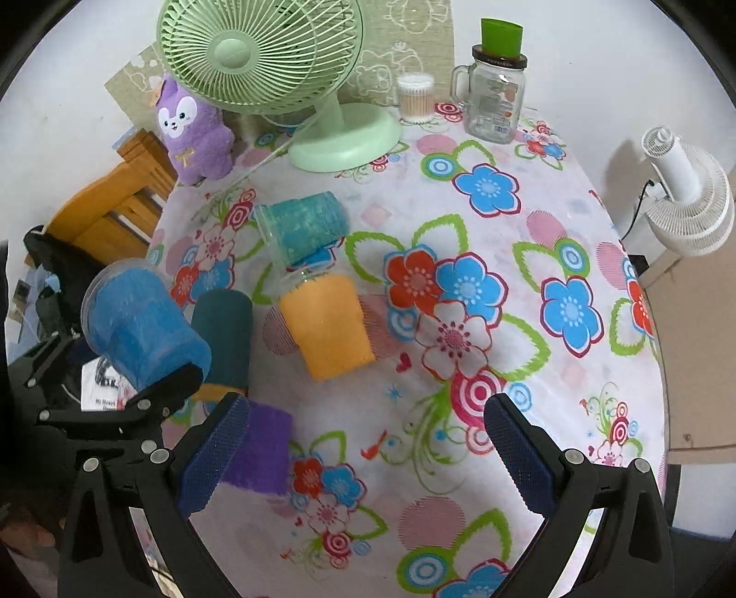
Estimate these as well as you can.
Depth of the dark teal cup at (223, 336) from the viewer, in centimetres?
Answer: 23.5cm.
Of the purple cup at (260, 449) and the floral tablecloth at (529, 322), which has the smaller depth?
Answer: The purple cup.
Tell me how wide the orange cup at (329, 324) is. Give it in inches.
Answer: 2.4in.
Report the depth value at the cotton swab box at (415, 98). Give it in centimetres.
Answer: 32.1cm.
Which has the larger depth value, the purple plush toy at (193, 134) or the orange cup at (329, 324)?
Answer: The purple plush toy.
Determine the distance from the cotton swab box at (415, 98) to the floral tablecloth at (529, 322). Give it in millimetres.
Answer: 344mm.
